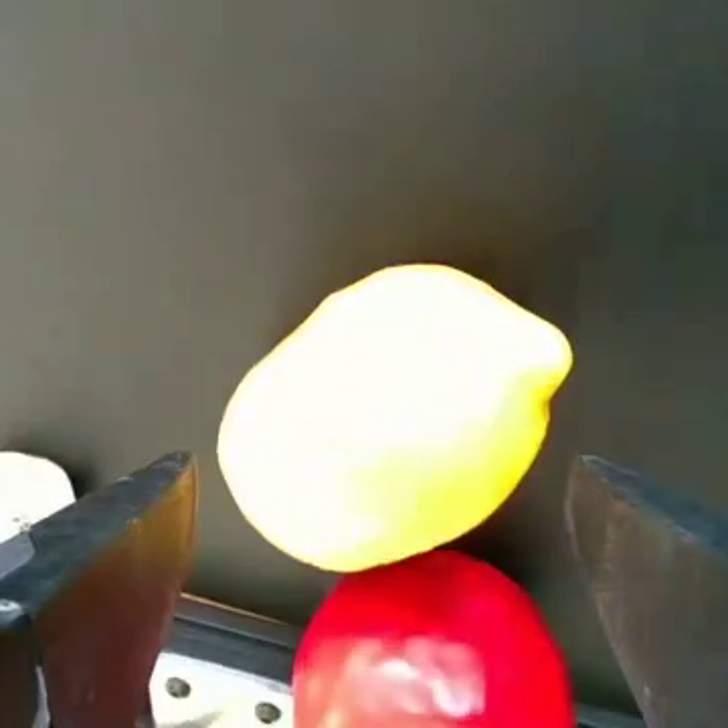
Hand cam up/down from the gripper axis for the yellow lemon: up
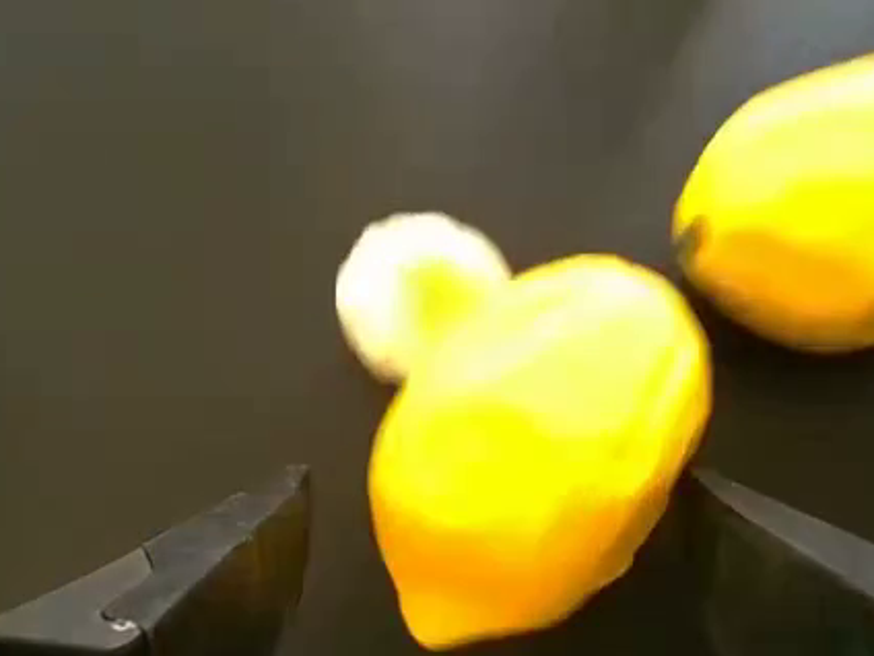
Hand cam up/down from the gripper axis for the yellow lemon at [543, 423]: up
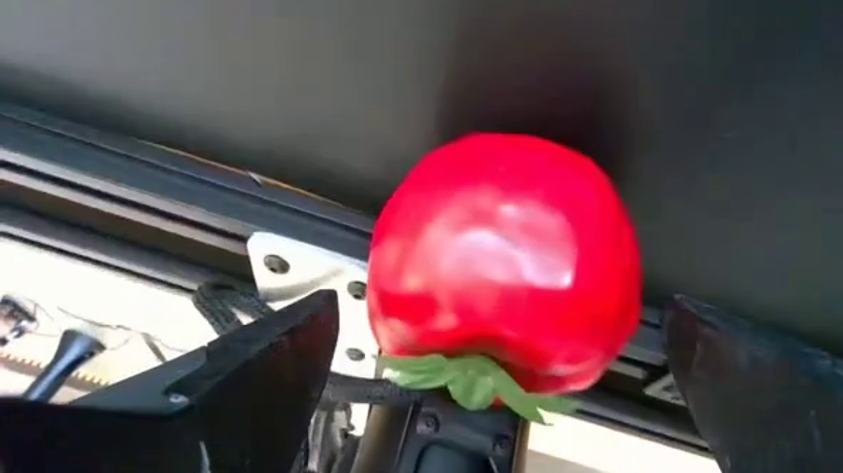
Hand cam up/down from the gripper axis for the red fruit: up
